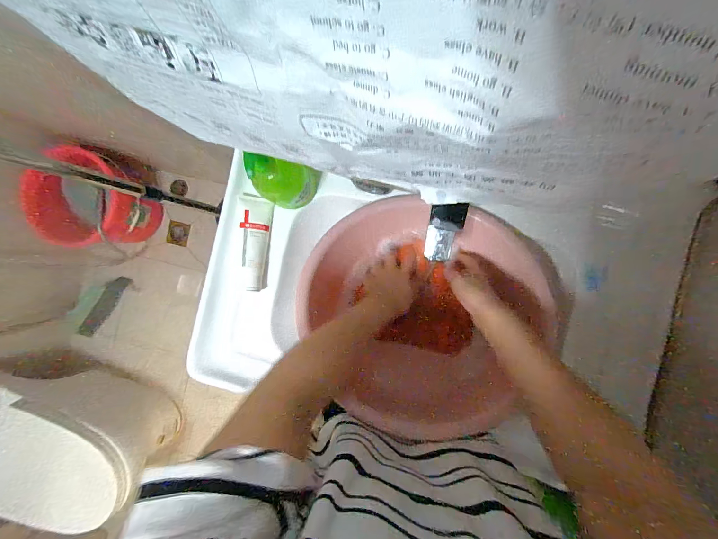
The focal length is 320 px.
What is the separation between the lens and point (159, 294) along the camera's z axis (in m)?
1.760

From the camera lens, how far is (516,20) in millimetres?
90

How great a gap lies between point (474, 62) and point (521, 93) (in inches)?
0.72

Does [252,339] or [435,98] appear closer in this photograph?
[435,98]

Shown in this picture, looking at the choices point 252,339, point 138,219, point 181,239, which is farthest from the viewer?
point 181,239

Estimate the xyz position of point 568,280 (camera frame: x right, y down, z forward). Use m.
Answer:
(0.348, 0.018, 0.534)

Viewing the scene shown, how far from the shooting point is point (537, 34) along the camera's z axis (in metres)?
0.089

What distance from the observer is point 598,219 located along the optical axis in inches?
19.52

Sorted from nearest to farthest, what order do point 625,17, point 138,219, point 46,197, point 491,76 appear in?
point 625,17
point 491,76
point 46,197
point 138,219

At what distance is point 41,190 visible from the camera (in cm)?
110.3

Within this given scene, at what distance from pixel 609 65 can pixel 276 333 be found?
0.566 metres

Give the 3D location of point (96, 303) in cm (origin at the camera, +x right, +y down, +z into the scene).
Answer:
(-124.9, 16.2, 154.6)

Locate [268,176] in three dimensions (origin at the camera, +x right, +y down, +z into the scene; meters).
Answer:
(-0.134, -0.138, 0.484)

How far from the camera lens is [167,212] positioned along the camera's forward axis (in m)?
1.618

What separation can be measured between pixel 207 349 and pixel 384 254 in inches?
13.82

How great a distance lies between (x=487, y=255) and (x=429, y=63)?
46.1cm

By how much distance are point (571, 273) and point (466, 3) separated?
547mm

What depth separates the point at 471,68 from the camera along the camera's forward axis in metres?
0.107

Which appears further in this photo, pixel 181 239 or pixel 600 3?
pixel 181 239

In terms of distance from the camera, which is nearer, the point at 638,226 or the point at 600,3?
the point at 600,3

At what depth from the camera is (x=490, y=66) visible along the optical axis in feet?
0.339

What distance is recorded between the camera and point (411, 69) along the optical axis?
0.120m

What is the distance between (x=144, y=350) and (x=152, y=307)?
0.239m
